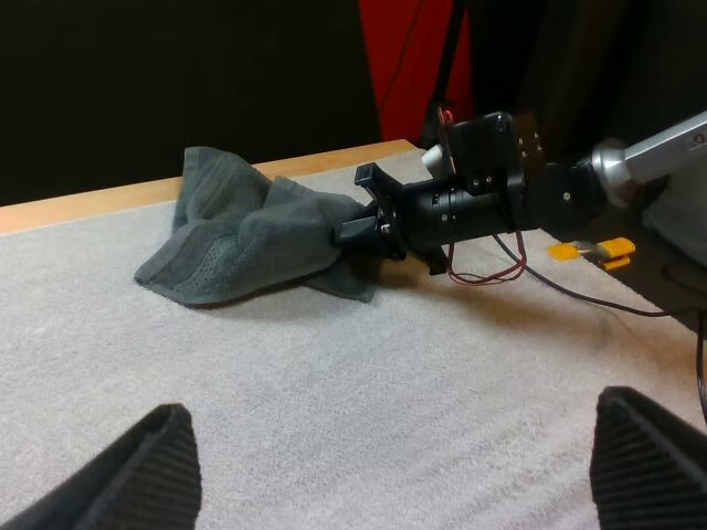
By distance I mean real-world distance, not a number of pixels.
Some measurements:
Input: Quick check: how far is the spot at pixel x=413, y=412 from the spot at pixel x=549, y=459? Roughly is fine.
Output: 5 inches
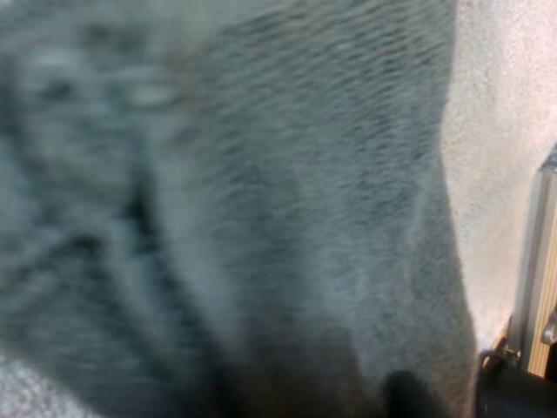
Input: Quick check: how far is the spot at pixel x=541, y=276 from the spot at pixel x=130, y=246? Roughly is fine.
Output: 14 inches
